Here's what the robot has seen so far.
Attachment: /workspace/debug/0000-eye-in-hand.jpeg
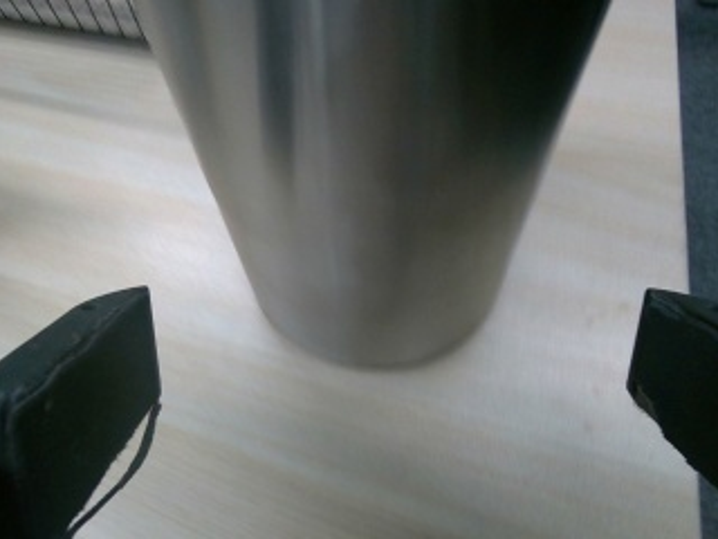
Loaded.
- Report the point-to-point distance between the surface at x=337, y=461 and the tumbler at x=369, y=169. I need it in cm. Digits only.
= 8.7
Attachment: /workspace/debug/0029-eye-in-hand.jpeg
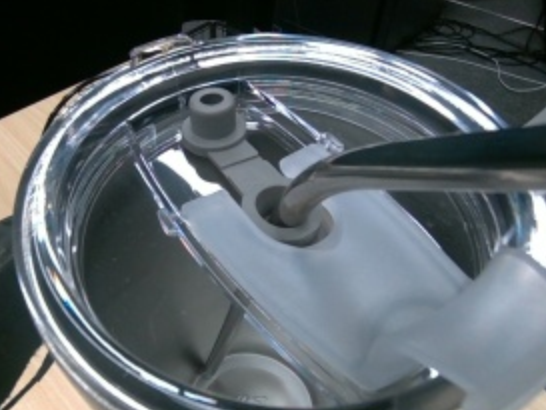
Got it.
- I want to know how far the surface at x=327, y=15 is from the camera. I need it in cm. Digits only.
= 166.1
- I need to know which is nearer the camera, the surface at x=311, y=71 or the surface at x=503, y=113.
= surface at x=311, y=71
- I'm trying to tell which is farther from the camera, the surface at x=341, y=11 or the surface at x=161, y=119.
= surface at x=341, y=11
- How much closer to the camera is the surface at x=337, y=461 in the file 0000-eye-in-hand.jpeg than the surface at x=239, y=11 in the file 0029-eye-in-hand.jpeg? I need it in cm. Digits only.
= 144.3
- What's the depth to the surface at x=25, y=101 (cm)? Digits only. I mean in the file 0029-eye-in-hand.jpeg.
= 92.0
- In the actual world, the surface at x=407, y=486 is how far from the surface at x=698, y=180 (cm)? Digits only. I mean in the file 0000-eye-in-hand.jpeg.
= 114.9
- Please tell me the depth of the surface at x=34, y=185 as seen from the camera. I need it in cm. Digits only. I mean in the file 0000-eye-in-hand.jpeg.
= 20.4
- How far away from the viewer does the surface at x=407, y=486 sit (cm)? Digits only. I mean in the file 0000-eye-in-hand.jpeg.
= 13.3
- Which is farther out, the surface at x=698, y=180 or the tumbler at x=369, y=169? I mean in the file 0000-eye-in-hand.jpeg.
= surface at x=698, y=180
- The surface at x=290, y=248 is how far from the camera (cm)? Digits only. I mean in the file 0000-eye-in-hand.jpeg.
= 11.3
